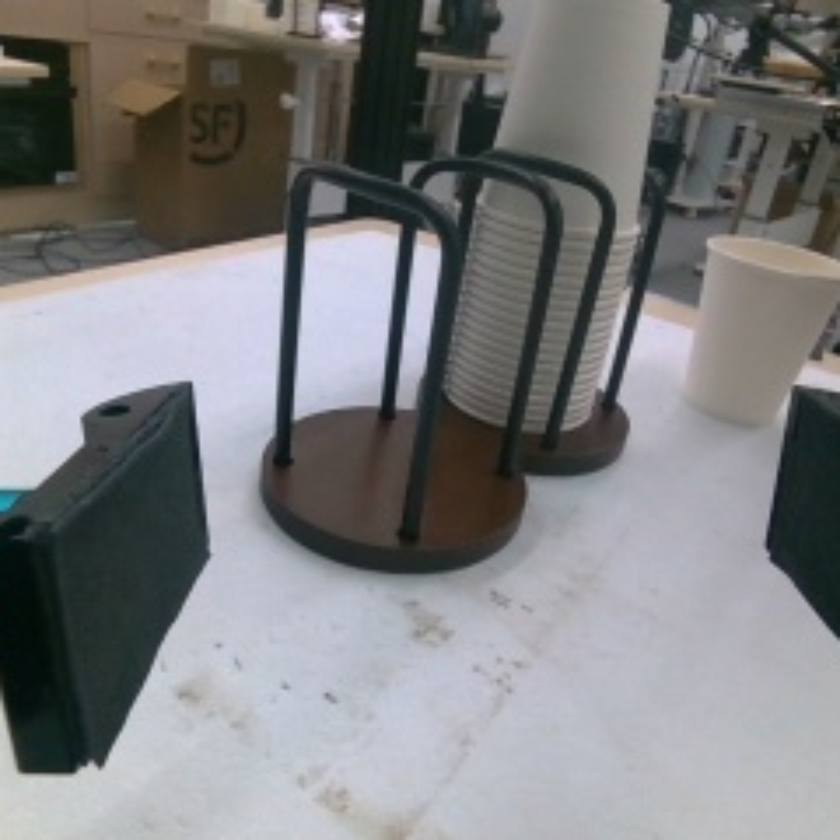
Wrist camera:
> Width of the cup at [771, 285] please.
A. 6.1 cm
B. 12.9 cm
A. 6.1 cm
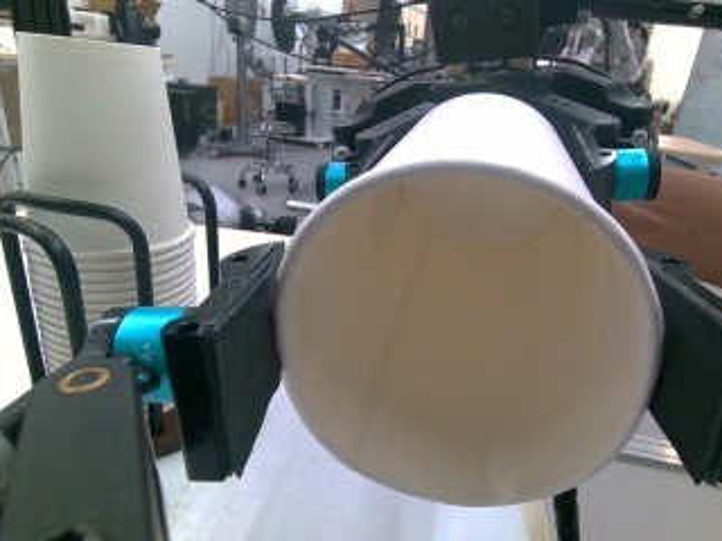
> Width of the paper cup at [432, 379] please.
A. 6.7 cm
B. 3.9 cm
A. 6.7 cm
